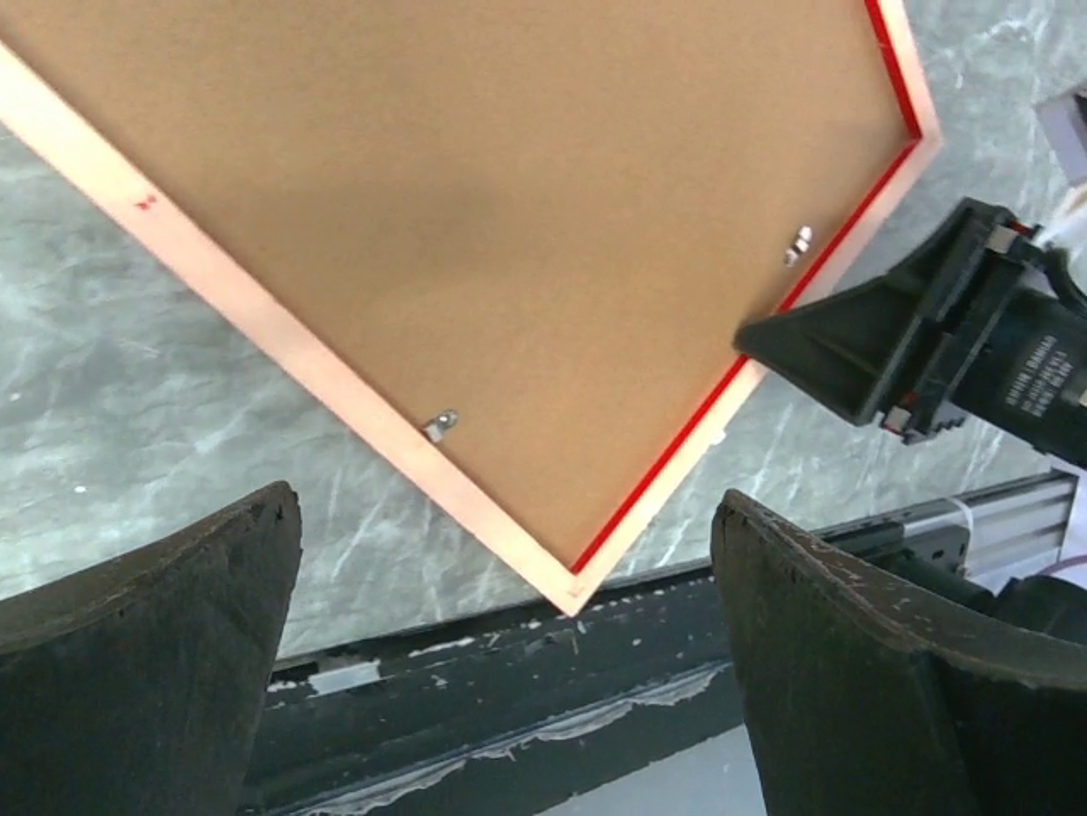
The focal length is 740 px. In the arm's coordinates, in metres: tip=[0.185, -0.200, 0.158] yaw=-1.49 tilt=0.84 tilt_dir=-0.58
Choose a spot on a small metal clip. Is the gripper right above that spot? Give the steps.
Small metal clip: pixel (445, 420)
Spot straight below the gripper: (299, 378)
Gap right in the image ≈ 0.057 m
Gap up in the image ≈ -0.024 m
Image right, in the arm's axes = (cos(yaw), sin(yaw)) = (cos(-1.49), sin(-1.49)) = (0.081, -0.997)
Image up, in the arm's axes = (-sin(yaw), cos(yaw)) = (0.997, 0.081)
Move = gap right × image right + gap up × image up = 0.057 × (0.081, -0.997) + (-0.024) × (0.997, 0.081) = (-0.019, -0.059) m
Target = tip + move = (0.185, -0.200) + (-0.019, -0.059) = (0.166, -0.259) m
Length of the move = √((-0.019)² + (-0.059)²) = 0.062 m
Lined up (within 0.02 m)? 0.062 ≥ 0.02, so no
